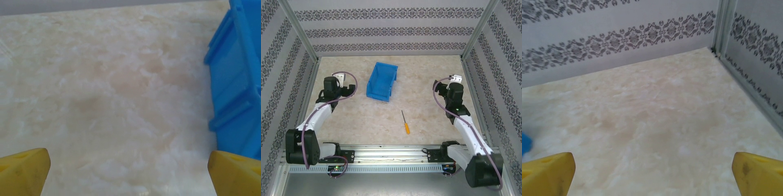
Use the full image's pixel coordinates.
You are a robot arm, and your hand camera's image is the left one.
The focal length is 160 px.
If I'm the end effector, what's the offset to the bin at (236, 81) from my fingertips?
About 13.9 centimeters to the right, 0.2 centimeters up and 12.6 centimeters forward.

